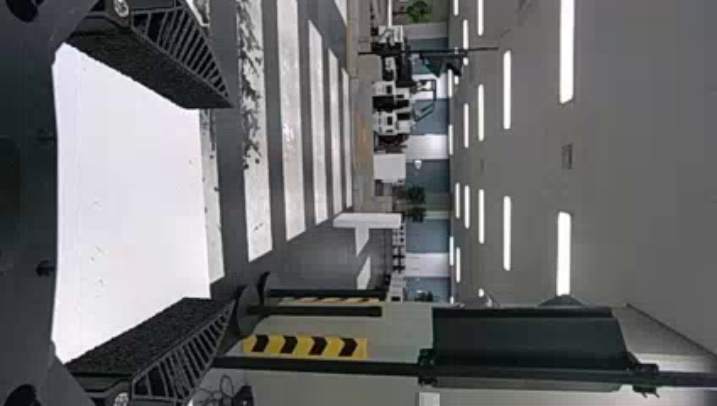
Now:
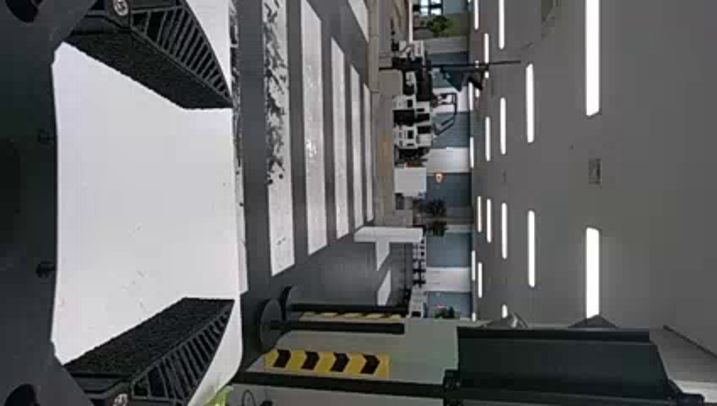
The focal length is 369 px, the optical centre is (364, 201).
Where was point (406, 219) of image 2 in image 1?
[385, 205]
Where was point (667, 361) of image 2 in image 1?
[627, 334]
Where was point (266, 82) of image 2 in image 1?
[240, 63]
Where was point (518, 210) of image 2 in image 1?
[494, 196]
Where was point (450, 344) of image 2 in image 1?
[425, 324]
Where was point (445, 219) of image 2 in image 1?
[424, 205]
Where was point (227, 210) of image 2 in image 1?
[194, 190]
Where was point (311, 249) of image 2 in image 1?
[290, 235]
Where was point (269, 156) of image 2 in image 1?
[245, 140]
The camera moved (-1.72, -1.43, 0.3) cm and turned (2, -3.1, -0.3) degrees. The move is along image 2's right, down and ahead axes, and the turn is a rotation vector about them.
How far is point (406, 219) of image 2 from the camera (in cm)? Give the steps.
Same point in image 1: (385, 205)
Lens distortion: small
Corrected for the turn = (385, 205) rotated by (-2, 3.1, 0.3) degrees = (405, 218)
Shift in x = 405 - 406 = -1 px, too small to triangulate
Depth ≈ 874.8 cm
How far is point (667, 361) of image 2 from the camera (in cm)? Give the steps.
Same point in image 1: (627, 334)
Lens distortion: small
Corrected for the turn = (627, 334) rotated by (-2, 3.1, 0.3) degrees = (662, 356)
Shift in x = 662 - 667 = -5 px, too small to triangulate
Depth ≈ 211.6 cm
